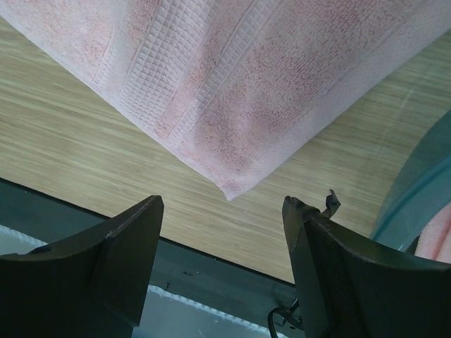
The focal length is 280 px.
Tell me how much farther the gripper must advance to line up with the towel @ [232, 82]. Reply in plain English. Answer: The gripper's remaining advance to be level with the towel @ [232, 82] is 0.06 meters.
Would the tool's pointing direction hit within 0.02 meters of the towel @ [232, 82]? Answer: no
